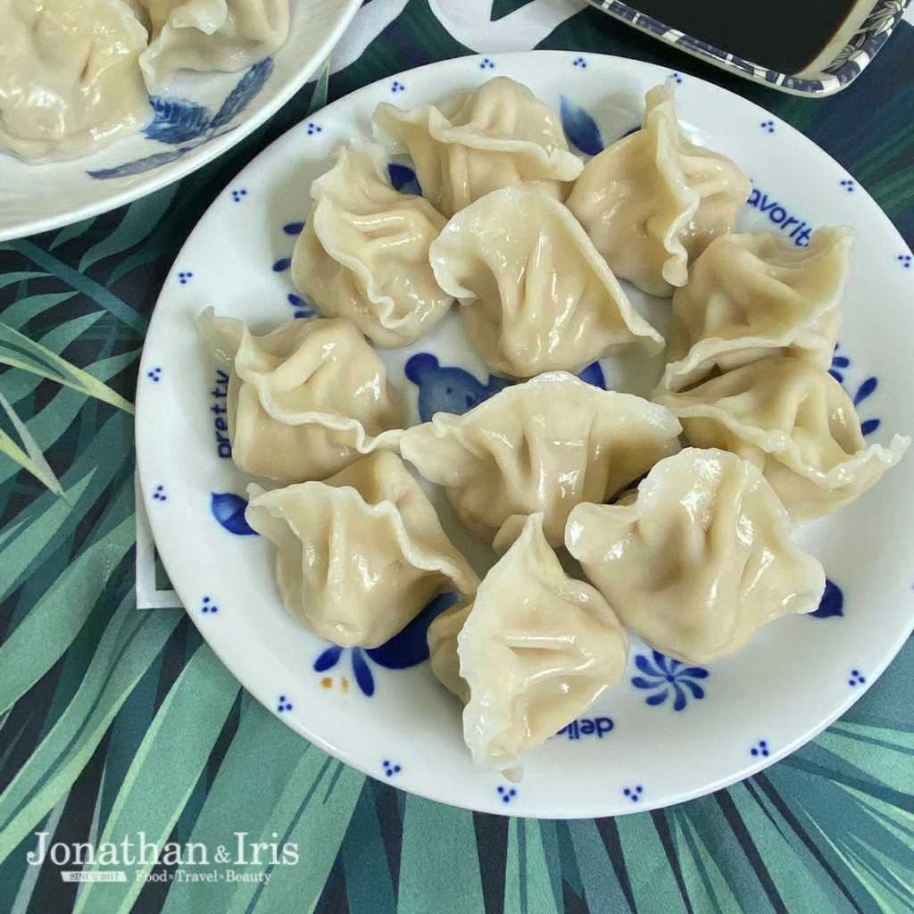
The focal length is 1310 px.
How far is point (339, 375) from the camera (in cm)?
35.2
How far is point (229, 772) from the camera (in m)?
0.346
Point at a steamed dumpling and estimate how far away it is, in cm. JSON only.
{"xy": [540, 452], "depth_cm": 34.0}
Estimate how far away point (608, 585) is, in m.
0.336
